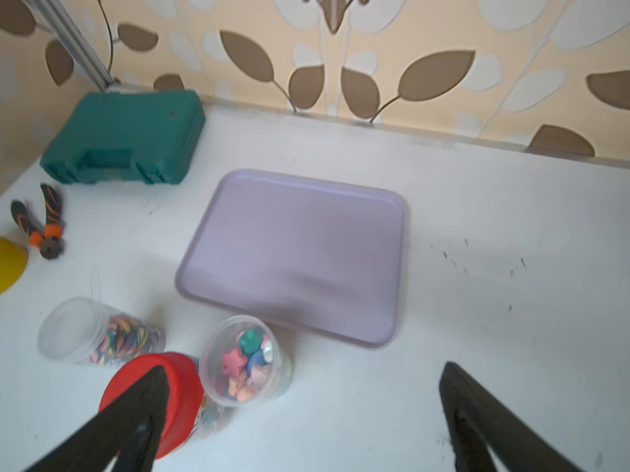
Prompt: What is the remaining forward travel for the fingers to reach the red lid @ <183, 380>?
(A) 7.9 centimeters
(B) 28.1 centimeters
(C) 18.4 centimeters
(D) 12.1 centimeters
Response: A

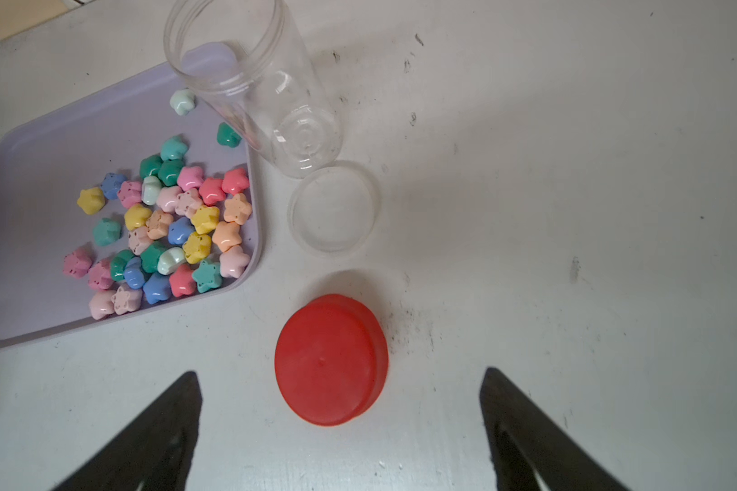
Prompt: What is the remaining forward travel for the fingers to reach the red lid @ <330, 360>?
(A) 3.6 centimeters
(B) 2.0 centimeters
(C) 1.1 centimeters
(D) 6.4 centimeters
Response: D

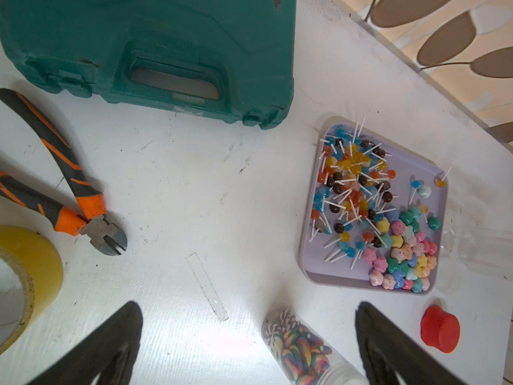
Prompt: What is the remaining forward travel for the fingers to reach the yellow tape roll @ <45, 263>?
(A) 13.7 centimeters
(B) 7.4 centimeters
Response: B

